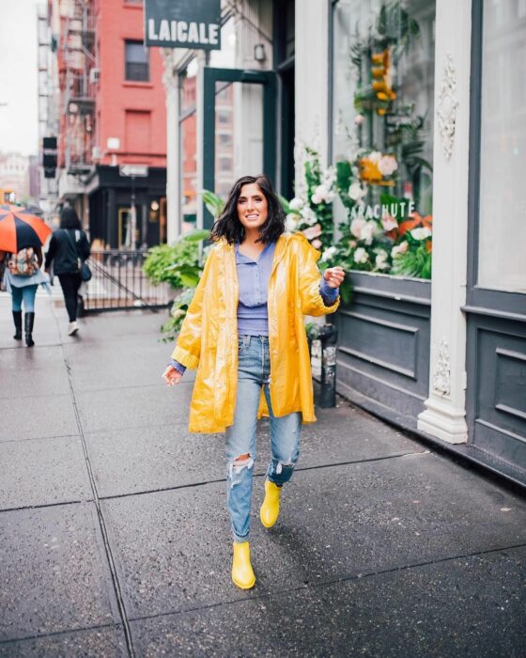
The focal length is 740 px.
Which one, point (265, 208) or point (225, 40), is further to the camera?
point (225, 40)

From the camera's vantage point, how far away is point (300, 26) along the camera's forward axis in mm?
7953

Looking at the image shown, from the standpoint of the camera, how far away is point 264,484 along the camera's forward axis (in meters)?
4.73

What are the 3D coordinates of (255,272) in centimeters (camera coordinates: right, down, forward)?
(-3, -27, 353)

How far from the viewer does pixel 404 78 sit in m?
6.69

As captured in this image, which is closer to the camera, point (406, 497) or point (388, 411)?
point (406, 497)

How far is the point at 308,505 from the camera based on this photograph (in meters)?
4.34

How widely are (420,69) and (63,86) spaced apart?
5003 centimetres

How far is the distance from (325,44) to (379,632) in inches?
242

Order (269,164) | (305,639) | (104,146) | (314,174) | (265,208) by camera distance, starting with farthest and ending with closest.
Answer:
(104,146)
(269,164)
(314,174)
(265,208)
(305,639)

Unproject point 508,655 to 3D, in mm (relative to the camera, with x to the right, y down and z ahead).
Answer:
(941, 1250, 2816)

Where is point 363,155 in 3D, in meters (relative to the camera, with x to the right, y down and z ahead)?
(1.00, -1.71, 7.27)

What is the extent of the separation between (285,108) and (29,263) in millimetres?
4054

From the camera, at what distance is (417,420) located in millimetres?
5742

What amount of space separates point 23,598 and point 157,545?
75 cm

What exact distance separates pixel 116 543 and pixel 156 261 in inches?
264

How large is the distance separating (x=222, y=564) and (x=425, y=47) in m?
4.72

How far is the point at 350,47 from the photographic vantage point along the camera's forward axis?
743 cm

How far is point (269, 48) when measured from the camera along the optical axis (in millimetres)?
9891

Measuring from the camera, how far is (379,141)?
708 cm

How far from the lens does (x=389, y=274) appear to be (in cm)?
657

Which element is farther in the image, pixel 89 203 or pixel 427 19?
pixel 89 203

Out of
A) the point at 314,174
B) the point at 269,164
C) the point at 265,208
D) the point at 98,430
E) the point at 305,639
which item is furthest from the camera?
the point at 269,164
